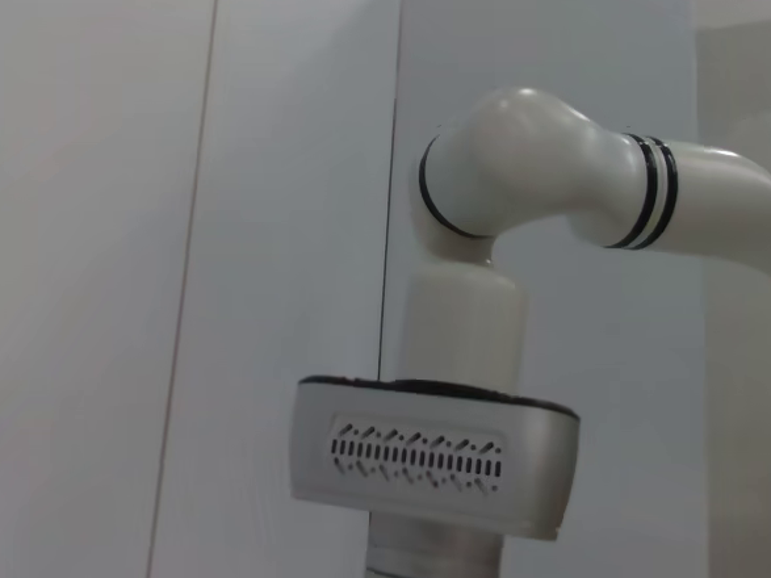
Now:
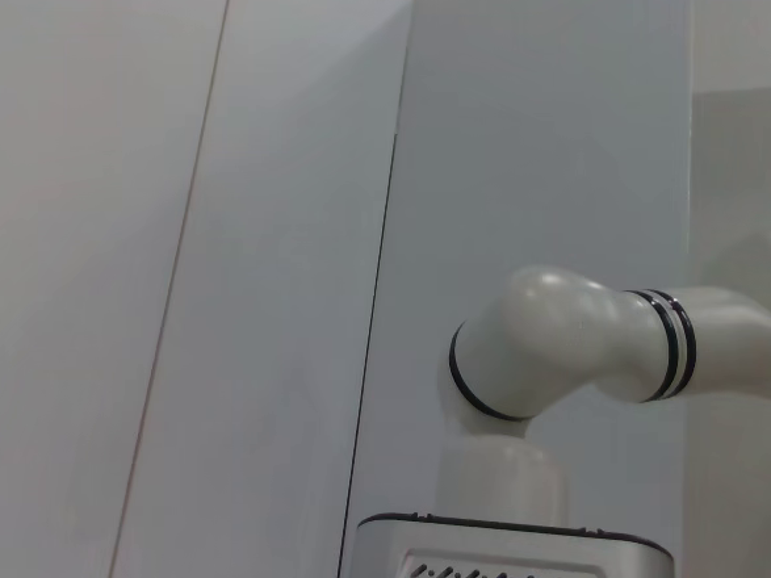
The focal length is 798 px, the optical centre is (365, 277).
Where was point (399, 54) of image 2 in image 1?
[393, 19]
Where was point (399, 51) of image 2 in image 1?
[393, 17]
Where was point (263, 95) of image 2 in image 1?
[261, 76]
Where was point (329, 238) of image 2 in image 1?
[337, 215]
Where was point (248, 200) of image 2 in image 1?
[255, 185]
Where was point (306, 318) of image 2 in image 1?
[321, 298]
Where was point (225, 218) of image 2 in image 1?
[233, 206]
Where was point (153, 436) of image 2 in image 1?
[180, 431]
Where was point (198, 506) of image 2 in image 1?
[231, 494]
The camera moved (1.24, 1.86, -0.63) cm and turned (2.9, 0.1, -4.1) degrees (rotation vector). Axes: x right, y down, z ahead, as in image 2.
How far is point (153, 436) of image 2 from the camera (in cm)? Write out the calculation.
Same point in image 1: (180, 431)
Lens distortion: small
With the camera's turn undone = (180, 431) rotated by (-2.9, -0.1, 4.1) degrees = (164, 459)
Parallax in y = 459 − 436 = 23 px
Pixels from centre = 459 − 277 = 182 px
Depth = (focal length × move down − pixels from centre × move ahead) / parallax = (798 × 1.86 − 182 × (-0.63)) / 23 = (1484.28 − (-114.66)) / 23 = 1598.94 / 23 = 69.5 cm
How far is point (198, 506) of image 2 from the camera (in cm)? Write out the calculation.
Same point in image 1: (231, 494)
Lens distortion: small
With the camera's turn undone = (231, 494) rotated by (-2.9, -0.1, 4.1) degrees = (211, 528)
Parallax in y = 528 − 506 = 22 px
Pixels from centre = 528 − 277 = 251 px
Depth = (focal length × move down − pixels from centre × move ahead) / parallax = (798 × 1.86 − 251 × (-0.63)) / 22 = (1484.28 − (-158.13)) / 22 = 1642.41 / 22 = 74.7 cm
